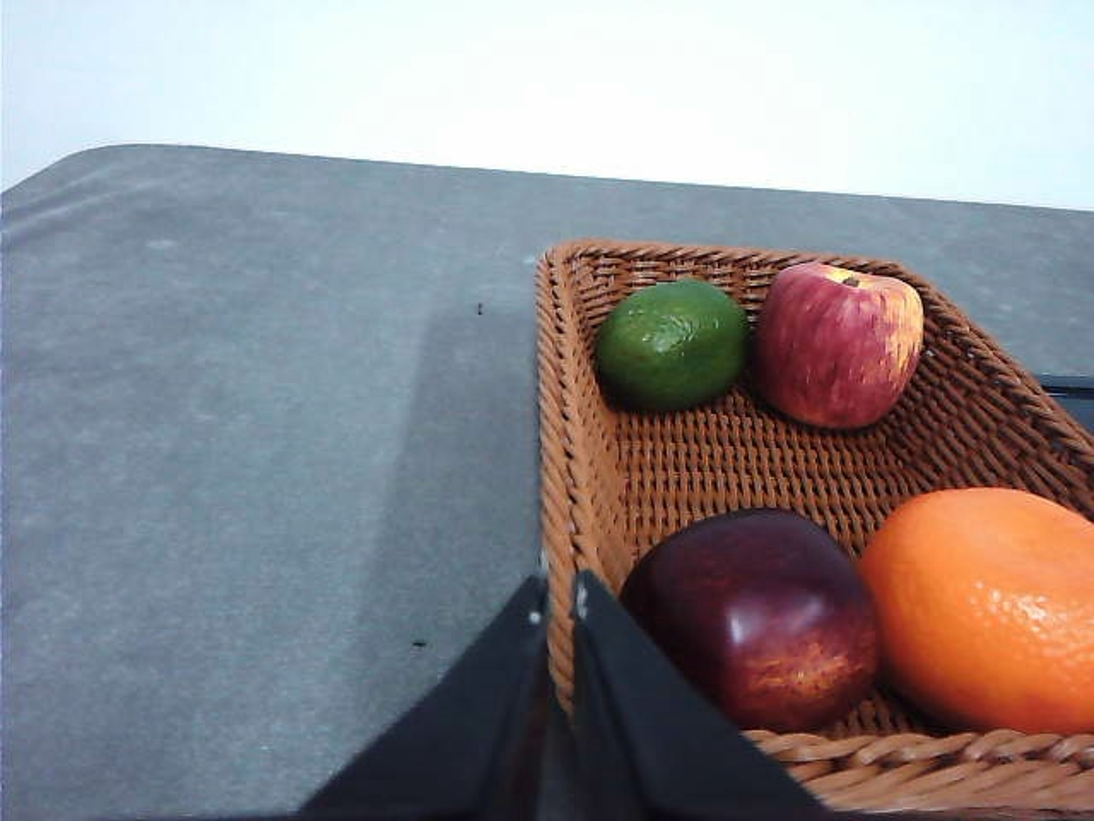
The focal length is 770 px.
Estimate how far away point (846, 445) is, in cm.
35.7
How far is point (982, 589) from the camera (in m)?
0.205
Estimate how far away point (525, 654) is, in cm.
9.8
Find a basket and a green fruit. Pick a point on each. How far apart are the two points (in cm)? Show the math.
Basket: at (582, 430), depth ≈ 25.6 cm
Green fruit: at (670, 342), depth ≈ 33.3 cm
Offset in the image plane ≈ 5.3 cm
Depth offset = 33.3 − 25.6 = 7.7 cm
Straight-line distance = √(offset in the image plane² + depth offset²) = √(5.3² + 7.7²) = 9.3 cm
